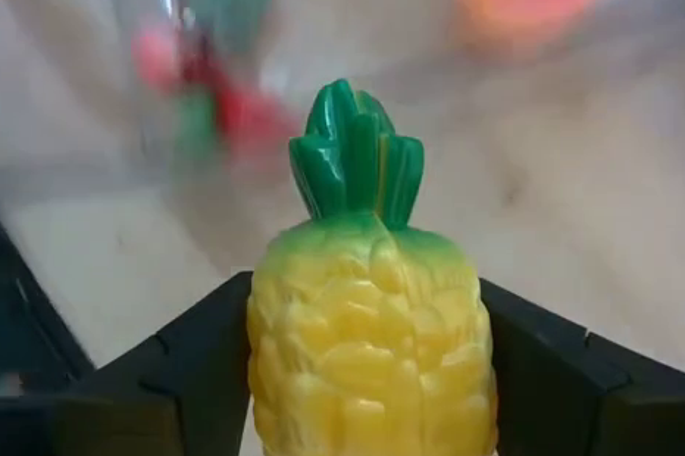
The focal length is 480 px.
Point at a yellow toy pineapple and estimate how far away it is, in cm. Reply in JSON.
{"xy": [372, 375], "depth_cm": 7.4}
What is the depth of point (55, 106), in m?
0.224
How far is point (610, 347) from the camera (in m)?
0.070
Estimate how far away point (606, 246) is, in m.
0.177
